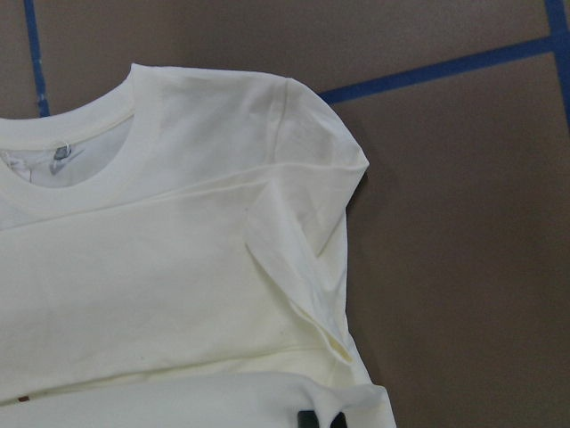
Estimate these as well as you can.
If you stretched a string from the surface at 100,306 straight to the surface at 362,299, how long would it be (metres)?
Approx. 0.209 m
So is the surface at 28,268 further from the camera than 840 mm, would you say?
No
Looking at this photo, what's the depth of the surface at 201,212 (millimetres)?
Approx. 313 mm
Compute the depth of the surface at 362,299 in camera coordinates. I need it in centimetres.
Approx. 28.7 cm
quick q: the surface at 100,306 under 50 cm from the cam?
Yes
